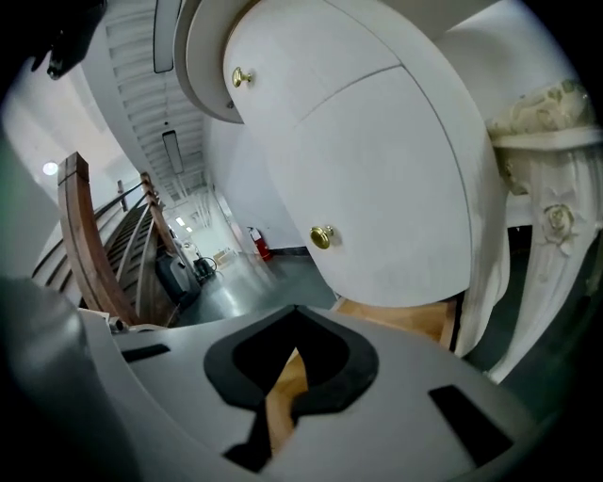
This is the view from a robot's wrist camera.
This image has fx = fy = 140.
### How far back from the lens is point (243,232)? Answer in m. Round it. Number only.
2.6

### Depth reading at point (263,259)? Answer in m. Round it. Number only.
1.9

### How far away from the viewer does point (350,183) sit? Answer in m. Round it. Number only.
0.1

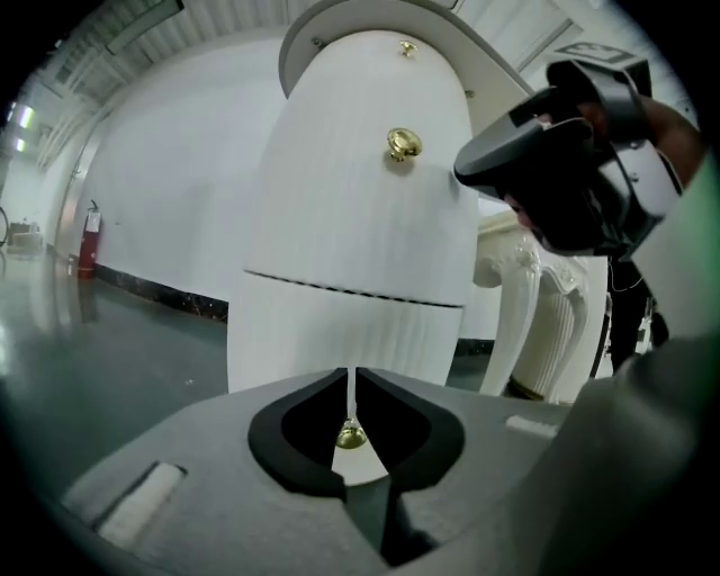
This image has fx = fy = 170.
### How far back from the lens is point (488,278)? Answer in m. Round it. Number only.
0.4

### Depth reading at point (498,359)? Answer in m. Round it. Number only.
0.2

### How far away from the viewer does point (241,153) sit? Answer in m. Round it. Number only.
0.6

